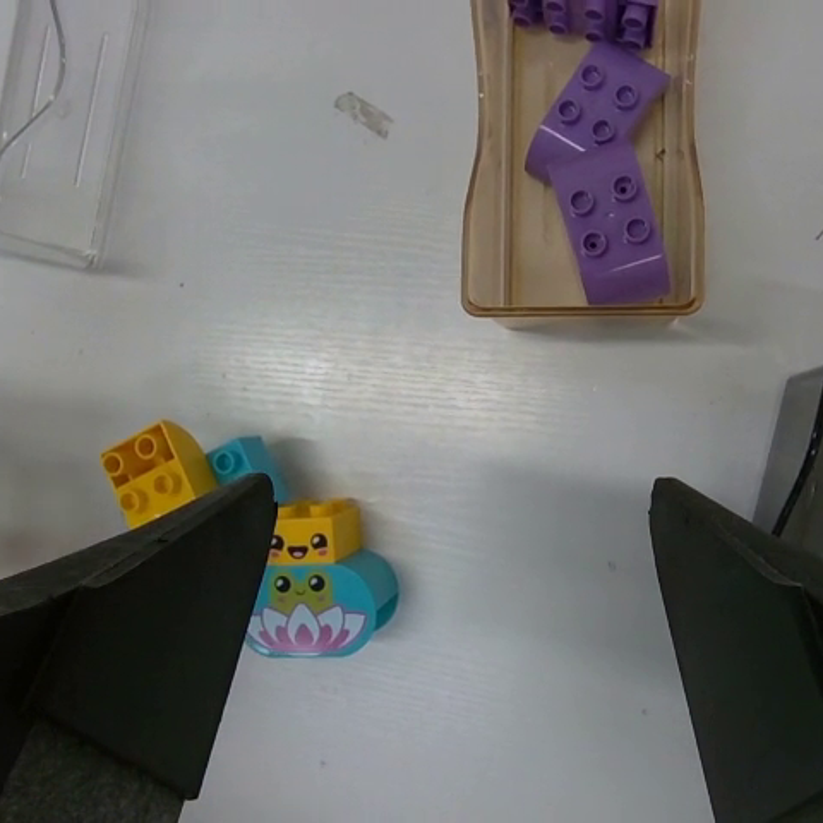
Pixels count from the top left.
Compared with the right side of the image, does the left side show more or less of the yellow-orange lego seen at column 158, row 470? more
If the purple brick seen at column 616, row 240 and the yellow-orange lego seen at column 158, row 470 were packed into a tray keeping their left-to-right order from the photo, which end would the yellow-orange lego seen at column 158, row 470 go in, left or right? left
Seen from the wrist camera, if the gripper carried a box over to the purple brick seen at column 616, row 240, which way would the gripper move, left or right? right
